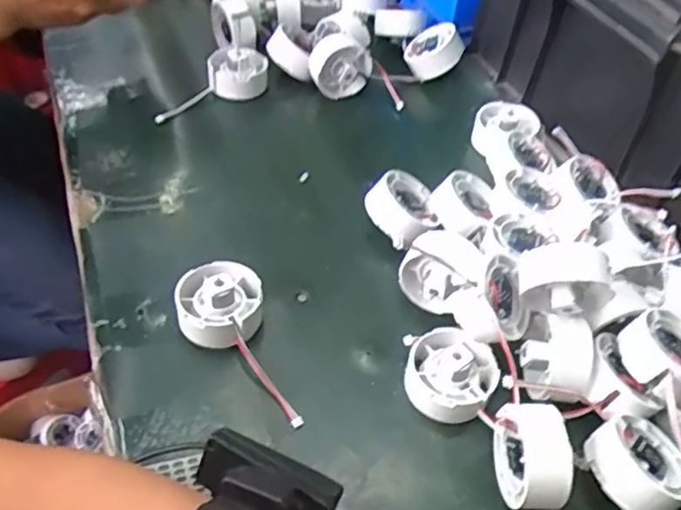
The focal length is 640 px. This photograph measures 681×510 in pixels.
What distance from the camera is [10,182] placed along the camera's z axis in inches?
35.21

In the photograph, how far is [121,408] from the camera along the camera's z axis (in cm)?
37.9

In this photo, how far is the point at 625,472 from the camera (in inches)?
13.40

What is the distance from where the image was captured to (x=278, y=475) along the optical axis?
0.31 meters

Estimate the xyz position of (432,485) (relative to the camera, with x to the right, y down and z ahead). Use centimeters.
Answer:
(5.2, 13.1, 36.3)

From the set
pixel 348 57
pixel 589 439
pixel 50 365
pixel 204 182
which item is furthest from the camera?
pixel 50 365

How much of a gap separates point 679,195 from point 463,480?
0.27 metres

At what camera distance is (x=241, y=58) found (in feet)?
1.98

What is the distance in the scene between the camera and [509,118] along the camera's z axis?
553 millimetres

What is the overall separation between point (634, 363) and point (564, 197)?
15.3 centimetres

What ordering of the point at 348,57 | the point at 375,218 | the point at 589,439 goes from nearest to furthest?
the point at 589,439
the point at 375,218
the point at 348,57

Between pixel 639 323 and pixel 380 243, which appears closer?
pixel 639 323

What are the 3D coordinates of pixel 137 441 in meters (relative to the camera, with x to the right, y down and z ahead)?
(-0.116, 0.107, 0.364)

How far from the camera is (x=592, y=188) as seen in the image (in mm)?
501

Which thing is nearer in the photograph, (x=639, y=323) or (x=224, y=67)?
(x=639, y=323)

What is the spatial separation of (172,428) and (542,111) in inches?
16.60

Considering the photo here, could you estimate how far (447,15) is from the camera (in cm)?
65.5

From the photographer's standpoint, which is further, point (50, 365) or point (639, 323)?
point (50, 365)

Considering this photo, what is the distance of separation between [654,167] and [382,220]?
0.688ft

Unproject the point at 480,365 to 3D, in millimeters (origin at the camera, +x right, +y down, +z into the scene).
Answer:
(88, 70, 402)

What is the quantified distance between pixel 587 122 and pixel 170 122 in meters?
0.36

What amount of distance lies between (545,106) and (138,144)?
365mm

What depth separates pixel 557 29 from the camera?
535 millimetres
